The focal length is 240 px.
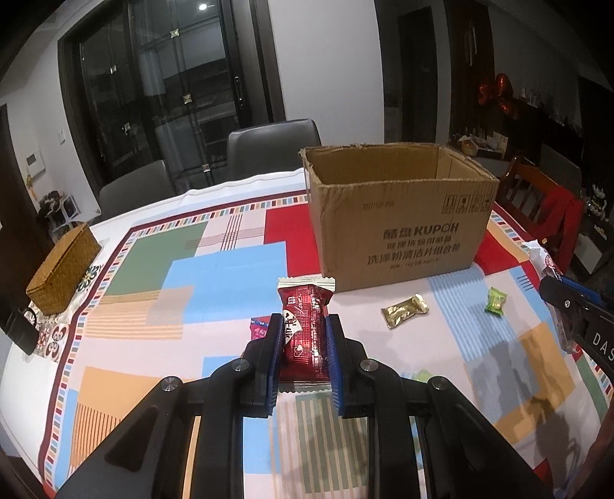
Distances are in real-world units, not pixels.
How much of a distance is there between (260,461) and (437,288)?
301 millimetres

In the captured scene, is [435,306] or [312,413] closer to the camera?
[312,413]

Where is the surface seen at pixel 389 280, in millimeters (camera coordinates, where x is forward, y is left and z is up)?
(297, -113, -25)

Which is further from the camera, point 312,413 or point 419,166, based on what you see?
point 419,166

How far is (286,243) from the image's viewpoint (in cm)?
40.4

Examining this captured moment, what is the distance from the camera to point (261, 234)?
1.428 feet

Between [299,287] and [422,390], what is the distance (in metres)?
0.081

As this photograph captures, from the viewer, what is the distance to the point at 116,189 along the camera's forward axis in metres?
0.688

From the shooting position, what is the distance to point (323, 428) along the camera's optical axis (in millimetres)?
187

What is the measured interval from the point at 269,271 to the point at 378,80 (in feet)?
4.471

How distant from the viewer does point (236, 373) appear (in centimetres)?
6.9

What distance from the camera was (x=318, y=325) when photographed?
112 millimetres

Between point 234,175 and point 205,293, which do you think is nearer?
point 205,293

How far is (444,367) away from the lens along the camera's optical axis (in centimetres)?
21.0

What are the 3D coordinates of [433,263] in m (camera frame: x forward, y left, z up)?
(0.283, -0.172, -0.003)

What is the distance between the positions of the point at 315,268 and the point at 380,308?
0.377 feet

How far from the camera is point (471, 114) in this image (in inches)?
66.62

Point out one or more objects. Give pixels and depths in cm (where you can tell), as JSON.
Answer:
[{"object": "woven basket", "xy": [63, 269]}, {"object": "patterned tablecloth", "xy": [215, 269], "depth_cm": 37.6}, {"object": "green candy", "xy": [495, 301], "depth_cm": 24.1}, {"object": "open cardboard box", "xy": [399, 218], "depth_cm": 23.0}, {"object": "dark red snack packet", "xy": [305, 330], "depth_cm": 11.0}, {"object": "gold candy", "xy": [404, 309], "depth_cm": 26.6}]
